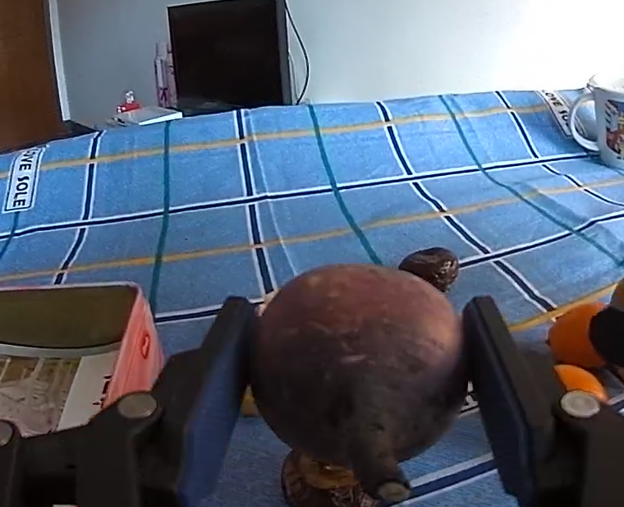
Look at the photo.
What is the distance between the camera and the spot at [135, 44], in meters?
2.741 meters.
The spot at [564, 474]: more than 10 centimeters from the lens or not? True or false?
False.
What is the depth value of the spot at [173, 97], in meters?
2.351 meters.
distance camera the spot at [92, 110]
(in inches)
142.3 inches.
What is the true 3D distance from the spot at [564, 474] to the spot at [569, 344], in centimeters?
18.2 centimeters.
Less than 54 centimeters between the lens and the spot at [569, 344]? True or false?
True.
